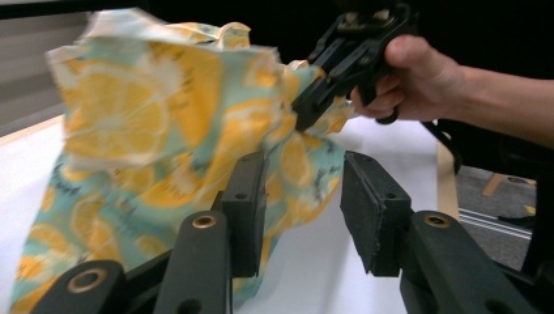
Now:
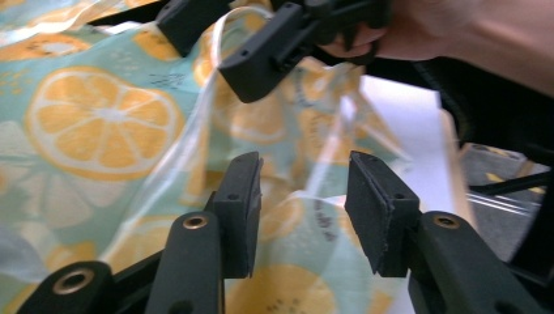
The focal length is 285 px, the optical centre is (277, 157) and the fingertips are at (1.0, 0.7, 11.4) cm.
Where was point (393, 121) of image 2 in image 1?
[393, 141]
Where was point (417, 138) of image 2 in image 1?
[412, 154]
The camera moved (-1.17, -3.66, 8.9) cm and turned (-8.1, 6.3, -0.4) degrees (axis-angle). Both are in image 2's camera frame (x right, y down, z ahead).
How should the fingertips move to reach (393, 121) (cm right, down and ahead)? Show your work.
Same point in image 1: (393, 141)
Lens distortion: small
Corrected for the turn = (393, 141) rotated by (8.1, -6.3, 0.4) degrees = (360, 102)
Disparity in x = 360 - 393 = -33 px
Pixels from centre = 360 - 277 = 83 px
Depth = (focal length · move right - pixels from centre · move ahead) / disparity = (285 · (-1.17) - 83 · 8.9) / (-33) = (-333.45 - 738.7) / (-33) = -1072.15 / (-33) = 32.5 cm
Right of the camera ≈ 13.4 cm
Down from the camera ≈ -4.1 cm
Offset = (right, down, depth) - fingertips = (13.4, -4.1, 32.5) - (1.0, 0.7, 11.4) = (12.4, -4.8, 21.1) cm
Is that point where the fingertips would close? no
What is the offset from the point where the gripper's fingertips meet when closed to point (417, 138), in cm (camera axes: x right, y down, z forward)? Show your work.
Same point in image 1: (412, 154)
Lens distortion: small
Corrected for the turn = (412, 154) rotated by (8.1, -6.3, 0.4) degrees = (377, 115)
Disparity in x = 377 - 417 = -40 px
Pixels from centre = 377 - 277 = 100 px
Depth = (focal length · move right - pixels from centre · move ahead) / disparity = (285 · (-1.17) - 100 · 8.9) / (-40) = (-333.45 - 890) / (-40) = -1223.45 / (-40) = 30.6 cm
Right of the camera = (x - centre x) · depth / focal length = (417 - 277) · 30.6 / 285 = 15.0 cm
Down from the camera = (y - centre y) · depth / focal length = (138 - 157) · 30.6 / 285 = -2.0 cm
Offset = (right, down, depth) - fingertips = (15.0, -2.0, 30.6) - (1.0, 0.7, 11.4) = (14.0, -2.7, 19.2) cm
Is that point where the fingertips would close? no
